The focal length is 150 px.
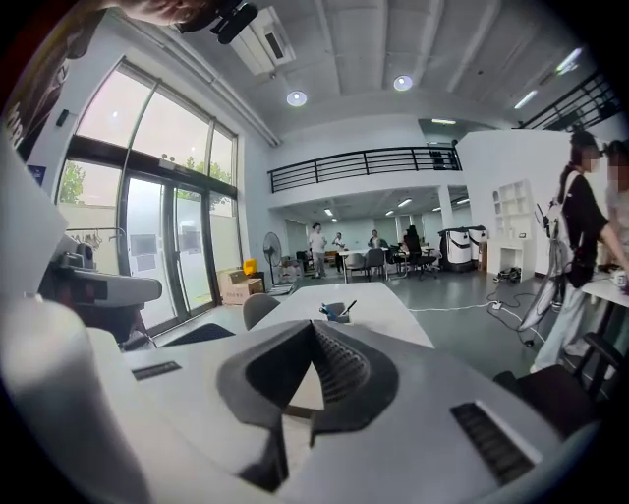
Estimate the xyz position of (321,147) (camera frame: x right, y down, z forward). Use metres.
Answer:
(0.228, -3.168, 4.083)

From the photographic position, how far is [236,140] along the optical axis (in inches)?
129.34

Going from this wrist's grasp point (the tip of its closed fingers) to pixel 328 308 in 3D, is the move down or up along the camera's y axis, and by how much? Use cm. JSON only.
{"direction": "down", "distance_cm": 16.1}

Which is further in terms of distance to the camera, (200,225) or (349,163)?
(349,163)

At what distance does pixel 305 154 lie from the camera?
166.64 inches

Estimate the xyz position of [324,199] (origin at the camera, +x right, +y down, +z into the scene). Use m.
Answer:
(0.304, -1.454, 4.238)

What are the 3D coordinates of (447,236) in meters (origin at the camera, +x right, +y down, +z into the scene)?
(3.182, -0.275, 2.806)

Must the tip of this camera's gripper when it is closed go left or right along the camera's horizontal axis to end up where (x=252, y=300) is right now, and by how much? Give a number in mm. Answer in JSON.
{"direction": "left", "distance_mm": 374}

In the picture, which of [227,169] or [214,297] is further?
[227,169]

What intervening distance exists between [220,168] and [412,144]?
541.9 cm

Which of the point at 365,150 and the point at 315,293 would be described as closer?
the point at 315,293

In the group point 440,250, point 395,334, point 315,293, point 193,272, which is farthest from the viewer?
point 440,250

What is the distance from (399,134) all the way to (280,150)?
388.4 cm

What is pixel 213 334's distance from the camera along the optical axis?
445 mm

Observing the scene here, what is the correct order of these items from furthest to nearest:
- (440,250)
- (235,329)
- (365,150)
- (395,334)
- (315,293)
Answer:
(365,150), (440,250), (235,329), (315,293), (395,334)

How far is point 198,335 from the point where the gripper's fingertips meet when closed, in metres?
0.572

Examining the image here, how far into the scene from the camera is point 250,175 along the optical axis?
3537 millimetres

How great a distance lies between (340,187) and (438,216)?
5977mm

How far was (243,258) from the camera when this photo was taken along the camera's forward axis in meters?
3.454

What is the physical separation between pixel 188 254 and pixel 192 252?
9.2 cm

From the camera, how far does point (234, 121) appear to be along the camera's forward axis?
2.774m

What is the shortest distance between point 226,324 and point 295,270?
8.323 ft

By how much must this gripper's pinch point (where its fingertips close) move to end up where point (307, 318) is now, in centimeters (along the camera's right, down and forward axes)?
(-2.8, 27.7, 54.5)

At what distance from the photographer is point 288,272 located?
4196mm

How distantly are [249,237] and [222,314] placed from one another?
72.93 inches

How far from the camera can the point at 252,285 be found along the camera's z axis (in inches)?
99.83

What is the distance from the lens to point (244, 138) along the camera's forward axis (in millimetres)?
3234
